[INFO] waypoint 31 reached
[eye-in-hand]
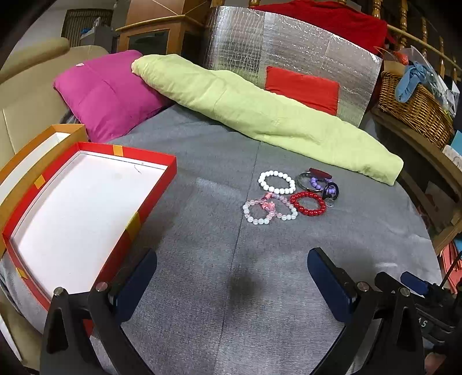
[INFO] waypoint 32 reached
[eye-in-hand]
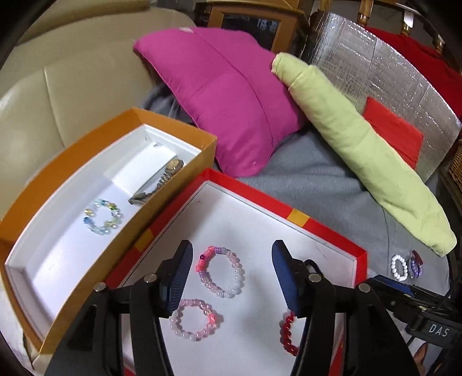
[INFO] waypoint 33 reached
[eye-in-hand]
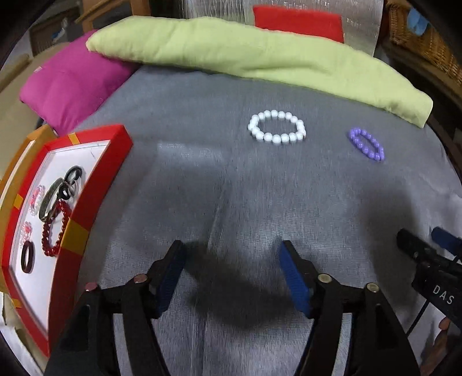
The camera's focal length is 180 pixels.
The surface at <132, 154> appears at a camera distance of 6.9 in.
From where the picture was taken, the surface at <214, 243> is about 4.8 in away.
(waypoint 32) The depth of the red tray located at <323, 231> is 8.2 in.
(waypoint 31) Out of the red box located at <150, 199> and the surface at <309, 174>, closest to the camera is the red box located at <150, 199>.
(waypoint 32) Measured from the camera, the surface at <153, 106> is 12.8 in away.
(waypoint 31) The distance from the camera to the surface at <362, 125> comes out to 32.0 in.
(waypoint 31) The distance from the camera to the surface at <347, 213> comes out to 10.8 in.
